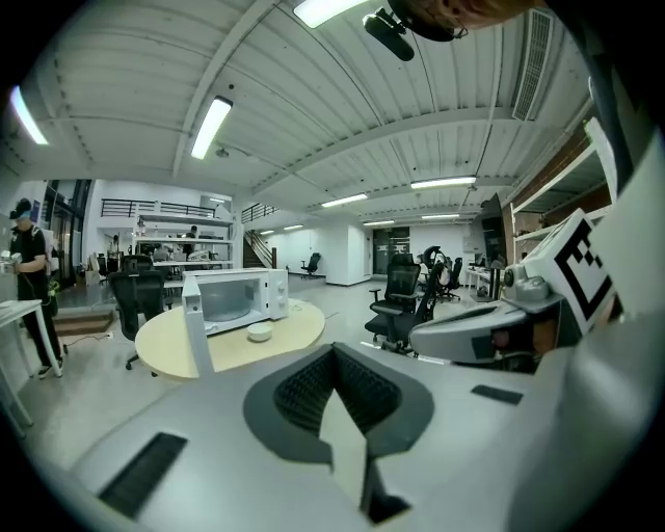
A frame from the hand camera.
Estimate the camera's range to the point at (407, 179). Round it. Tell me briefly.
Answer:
Close to 303 centimeters.
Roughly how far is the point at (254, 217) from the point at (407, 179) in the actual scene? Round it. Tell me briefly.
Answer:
Around 531 centimeters.
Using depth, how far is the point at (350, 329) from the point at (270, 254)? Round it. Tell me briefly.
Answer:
About 436 centimeters, straight-line.
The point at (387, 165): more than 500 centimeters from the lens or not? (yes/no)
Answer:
No.
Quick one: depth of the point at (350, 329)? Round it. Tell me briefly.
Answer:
It's about 240 centimeters away.
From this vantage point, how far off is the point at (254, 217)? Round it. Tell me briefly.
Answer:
Approximately 553 centimeters.
